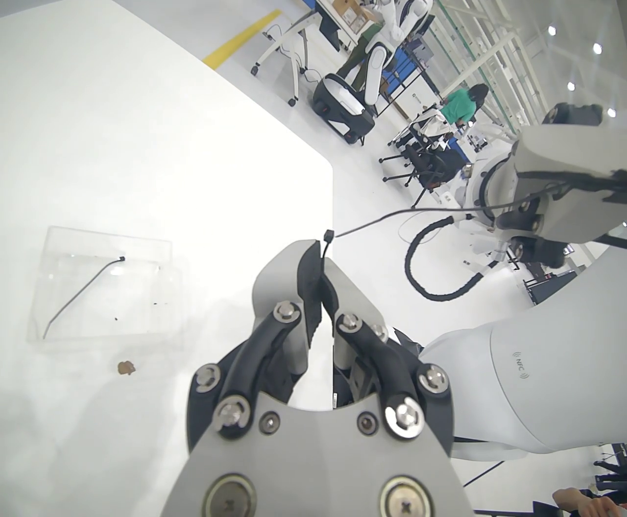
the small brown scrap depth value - 199 mm.
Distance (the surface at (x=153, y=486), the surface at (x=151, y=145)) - 381 mm.
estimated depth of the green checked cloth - Not visible.
